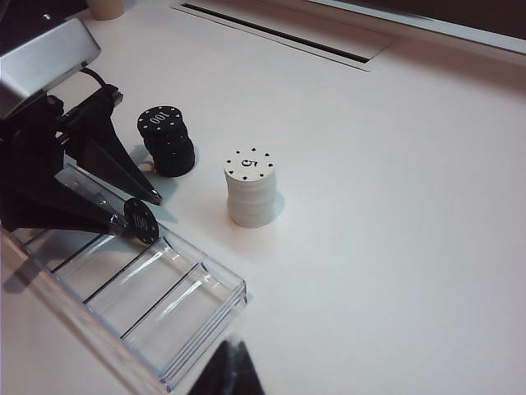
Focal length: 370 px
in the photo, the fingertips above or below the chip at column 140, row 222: below
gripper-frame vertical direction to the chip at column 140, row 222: down
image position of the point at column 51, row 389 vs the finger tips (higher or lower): lower
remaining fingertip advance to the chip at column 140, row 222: 165mm
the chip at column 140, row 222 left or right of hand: left
